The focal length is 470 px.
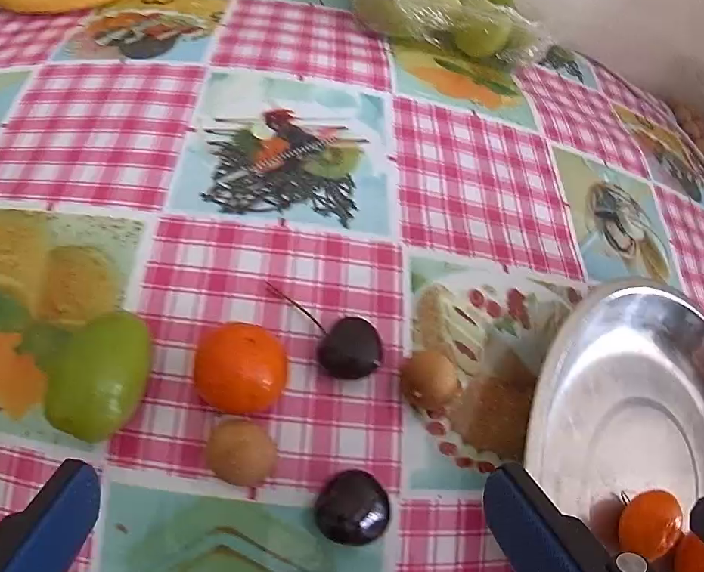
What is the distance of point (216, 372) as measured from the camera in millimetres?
160

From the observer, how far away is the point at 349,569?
16.1cm

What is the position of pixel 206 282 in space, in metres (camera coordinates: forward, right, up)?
(0.205, -0.066, 0.002)

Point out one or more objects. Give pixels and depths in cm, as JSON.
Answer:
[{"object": "bowl", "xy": [651, 355], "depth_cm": 25.0}, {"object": "tangerine", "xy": [240, 364], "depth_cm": 16.2}, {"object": "green fruit", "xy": [99, 374], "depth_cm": 14.5}]

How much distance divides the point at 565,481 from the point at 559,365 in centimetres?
6.3

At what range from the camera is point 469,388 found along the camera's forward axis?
213 mm

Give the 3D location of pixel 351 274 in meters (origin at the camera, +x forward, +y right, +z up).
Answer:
(0.225, 0.000, 0.005)

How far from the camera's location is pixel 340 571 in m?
0.159

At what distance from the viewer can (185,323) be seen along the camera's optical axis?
19.4cm

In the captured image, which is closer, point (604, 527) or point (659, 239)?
point (604, 527)

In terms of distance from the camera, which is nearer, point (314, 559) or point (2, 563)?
point (2, 563)

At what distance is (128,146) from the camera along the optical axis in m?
0.233

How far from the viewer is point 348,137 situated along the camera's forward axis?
0.892 ft

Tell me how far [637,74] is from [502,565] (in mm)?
550

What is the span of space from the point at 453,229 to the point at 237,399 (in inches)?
6.11

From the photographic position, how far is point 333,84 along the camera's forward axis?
29.2cm

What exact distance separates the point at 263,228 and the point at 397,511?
146 mm

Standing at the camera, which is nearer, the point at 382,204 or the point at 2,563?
the point at 2,563
